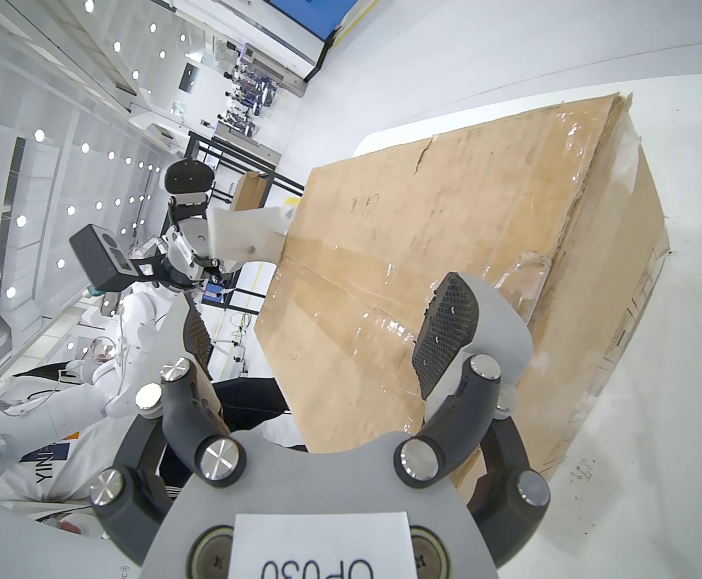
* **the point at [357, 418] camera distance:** 15 centimetres
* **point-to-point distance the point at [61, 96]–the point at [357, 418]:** 612 centimetres
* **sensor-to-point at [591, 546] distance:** 15 centimetres
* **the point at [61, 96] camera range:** 363 centimetres
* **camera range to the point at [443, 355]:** 8 centimetres
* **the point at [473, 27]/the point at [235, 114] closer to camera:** the point at [473, 27]
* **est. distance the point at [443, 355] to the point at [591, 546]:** 23 centimetres
